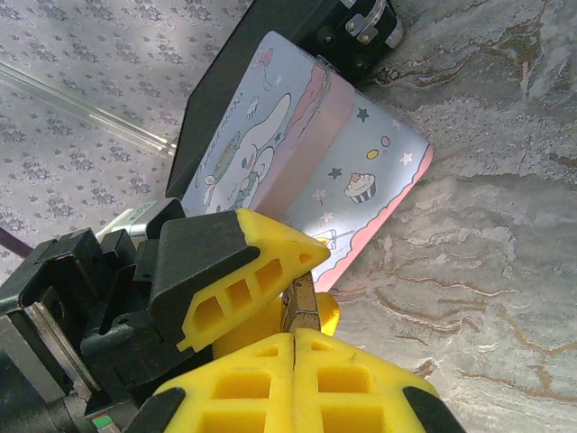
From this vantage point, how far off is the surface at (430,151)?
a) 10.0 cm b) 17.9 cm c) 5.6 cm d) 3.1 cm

b

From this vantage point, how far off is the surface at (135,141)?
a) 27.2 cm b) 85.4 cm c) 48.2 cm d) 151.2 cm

b

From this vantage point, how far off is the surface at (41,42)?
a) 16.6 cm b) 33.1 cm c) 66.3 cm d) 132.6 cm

c

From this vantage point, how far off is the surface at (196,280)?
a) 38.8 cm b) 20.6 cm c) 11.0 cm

c

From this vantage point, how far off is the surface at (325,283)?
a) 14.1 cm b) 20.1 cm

b

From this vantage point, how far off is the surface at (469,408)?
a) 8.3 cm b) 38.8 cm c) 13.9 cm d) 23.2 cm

c

